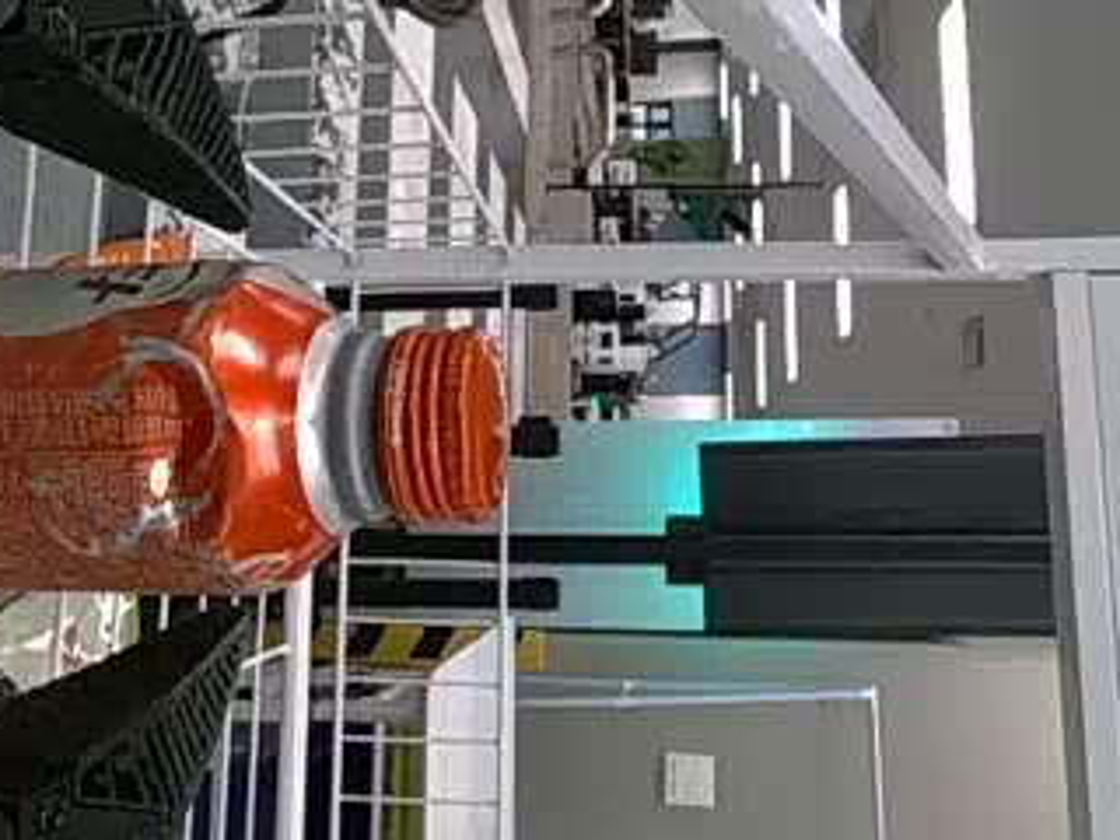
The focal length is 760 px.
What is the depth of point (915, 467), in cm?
122.6
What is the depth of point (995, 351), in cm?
357.9
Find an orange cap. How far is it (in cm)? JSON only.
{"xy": [446, 425], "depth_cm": 13.3}
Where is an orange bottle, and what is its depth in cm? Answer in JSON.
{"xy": [71, 435], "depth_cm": 12.2}
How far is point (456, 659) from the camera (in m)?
1.077
